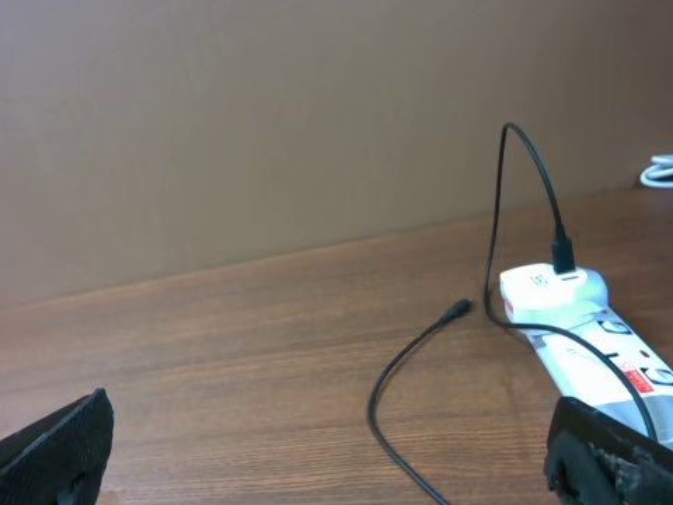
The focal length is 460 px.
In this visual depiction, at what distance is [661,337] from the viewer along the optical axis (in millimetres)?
343

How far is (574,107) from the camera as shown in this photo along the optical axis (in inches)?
21.54

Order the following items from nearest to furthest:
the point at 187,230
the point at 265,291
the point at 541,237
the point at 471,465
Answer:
the point at 471,465
the point at 541,237
the point at 265,291
the point at 187,230

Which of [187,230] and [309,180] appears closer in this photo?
[309,180]

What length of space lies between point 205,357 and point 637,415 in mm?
373

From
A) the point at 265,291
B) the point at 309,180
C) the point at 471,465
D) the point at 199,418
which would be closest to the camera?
the point at 471,465

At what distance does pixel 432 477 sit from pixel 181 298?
42.7 cm

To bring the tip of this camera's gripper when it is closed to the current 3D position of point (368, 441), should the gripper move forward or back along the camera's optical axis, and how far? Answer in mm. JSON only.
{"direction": "forward", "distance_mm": 228}

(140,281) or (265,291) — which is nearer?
(265,291)

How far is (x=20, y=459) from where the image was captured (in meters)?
0.07

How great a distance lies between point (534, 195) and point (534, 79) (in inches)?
5.75

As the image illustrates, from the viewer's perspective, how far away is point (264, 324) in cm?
49.8

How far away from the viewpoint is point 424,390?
353 mm

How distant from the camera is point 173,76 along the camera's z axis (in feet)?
1.83

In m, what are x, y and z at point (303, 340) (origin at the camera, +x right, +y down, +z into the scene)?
(-0.033, 0.087, 0.453)

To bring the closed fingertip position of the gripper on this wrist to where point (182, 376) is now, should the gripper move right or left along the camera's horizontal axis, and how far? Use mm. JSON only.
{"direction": "left", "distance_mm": 150}

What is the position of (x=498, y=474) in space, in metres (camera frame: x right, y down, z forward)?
(0.098, 0.135, 0.276)

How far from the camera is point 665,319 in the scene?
360mm

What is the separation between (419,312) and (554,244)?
14.9 centimetres

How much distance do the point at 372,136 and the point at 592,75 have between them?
0.870 ft

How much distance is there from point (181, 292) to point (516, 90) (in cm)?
50.1

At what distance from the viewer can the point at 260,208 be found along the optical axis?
63.1 cm

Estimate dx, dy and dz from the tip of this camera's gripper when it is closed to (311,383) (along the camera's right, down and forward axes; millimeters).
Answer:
(-20, 78, 296)

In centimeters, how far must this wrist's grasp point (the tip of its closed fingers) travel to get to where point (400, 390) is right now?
28.0

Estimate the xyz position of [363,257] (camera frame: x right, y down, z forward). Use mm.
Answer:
(35, 6, 585)

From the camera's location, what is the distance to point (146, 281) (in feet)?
2.26

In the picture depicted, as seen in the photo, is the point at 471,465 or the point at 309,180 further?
the point at 309,180
